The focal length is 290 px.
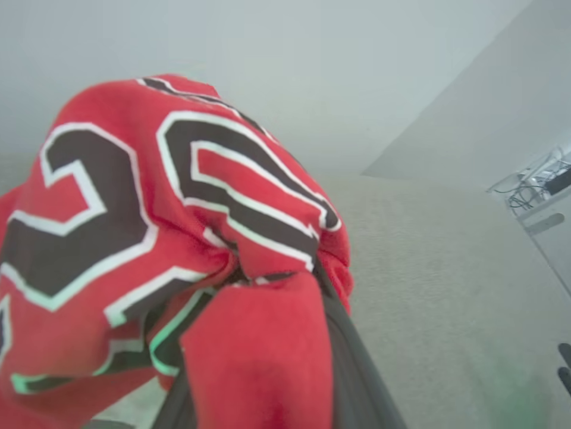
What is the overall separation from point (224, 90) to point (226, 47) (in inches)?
2.26

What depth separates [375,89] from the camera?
50.7cm

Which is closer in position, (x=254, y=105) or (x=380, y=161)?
(x=254, y=105)

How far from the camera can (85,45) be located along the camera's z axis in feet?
1.01

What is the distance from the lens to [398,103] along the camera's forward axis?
1.823 feet

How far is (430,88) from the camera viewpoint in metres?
0.55

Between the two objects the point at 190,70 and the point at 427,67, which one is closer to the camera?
the point at 190,70

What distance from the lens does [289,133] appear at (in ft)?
1.70

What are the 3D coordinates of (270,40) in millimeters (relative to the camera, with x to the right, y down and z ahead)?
(-19, -223, 379)

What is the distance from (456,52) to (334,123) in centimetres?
23.6

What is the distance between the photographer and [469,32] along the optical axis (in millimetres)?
475

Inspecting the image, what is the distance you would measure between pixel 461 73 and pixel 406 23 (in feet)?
0.63

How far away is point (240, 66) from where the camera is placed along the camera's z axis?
0.39m

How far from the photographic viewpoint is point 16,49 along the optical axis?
288 millimetres

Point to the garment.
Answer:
(110, 238)

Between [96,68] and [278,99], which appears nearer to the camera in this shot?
[96,68]

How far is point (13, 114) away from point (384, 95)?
1.781 ft

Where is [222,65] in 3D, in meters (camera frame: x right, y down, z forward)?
(-0.082, -0.193, 0.383)
